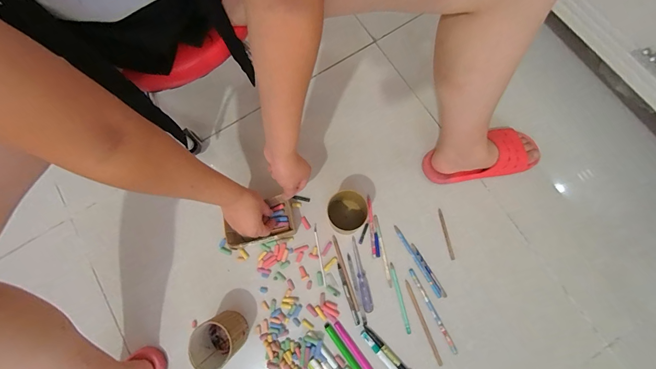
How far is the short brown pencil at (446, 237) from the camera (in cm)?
64.6
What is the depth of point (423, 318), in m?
0.607
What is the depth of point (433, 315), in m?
0.611
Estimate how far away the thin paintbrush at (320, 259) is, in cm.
64.9
